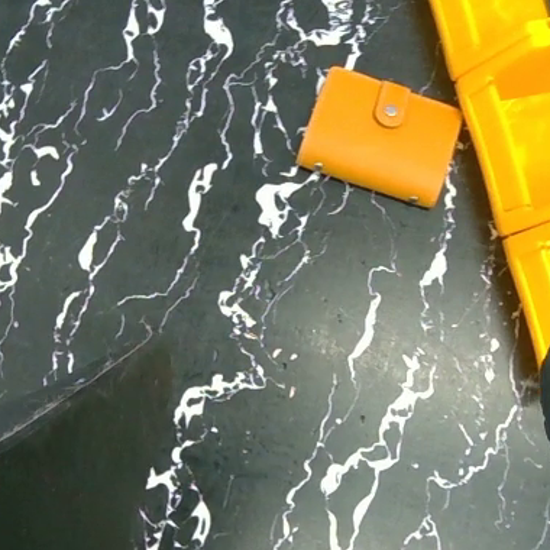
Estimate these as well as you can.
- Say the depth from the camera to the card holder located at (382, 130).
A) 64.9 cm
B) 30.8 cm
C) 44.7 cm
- C)
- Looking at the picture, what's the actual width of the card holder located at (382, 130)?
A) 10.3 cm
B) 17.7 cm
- A)
